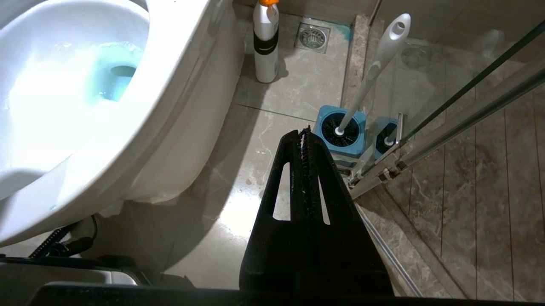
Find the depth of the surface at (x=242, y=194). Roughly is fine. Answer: Somewhere near 0.68 metres.
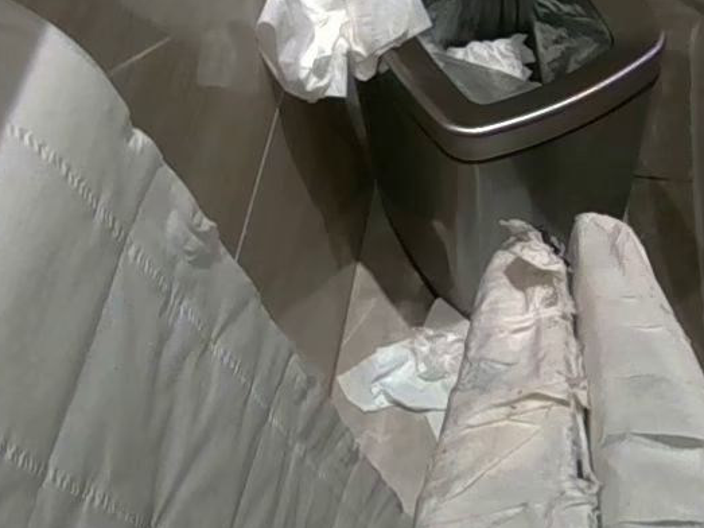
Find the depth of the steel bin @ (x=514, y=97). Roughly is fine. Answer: Somewhere near 0.55 metres.
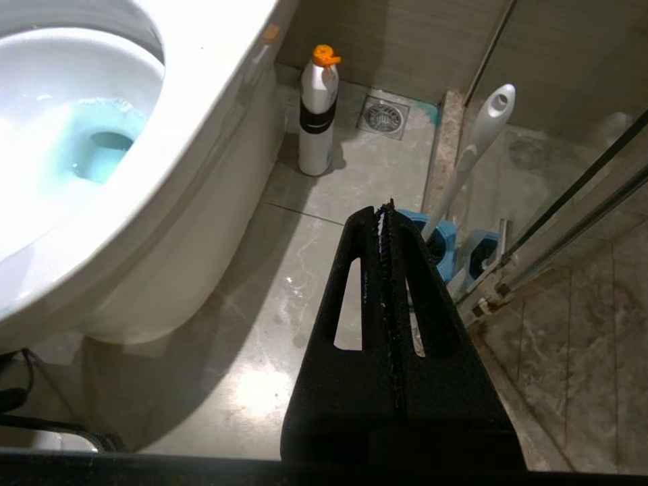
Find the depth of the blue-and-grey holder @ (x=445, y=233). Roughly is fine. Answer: Somewhere near 0.61 metres.
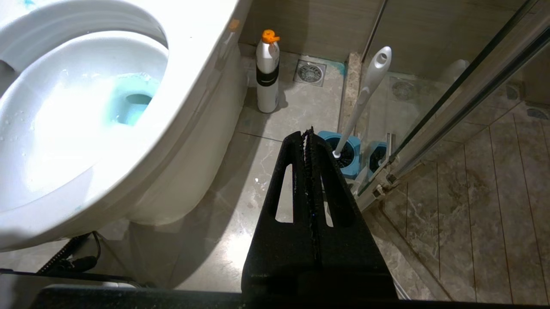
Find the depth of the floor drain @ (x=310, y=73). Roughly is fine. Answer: Somewhere near 0.93 metres.
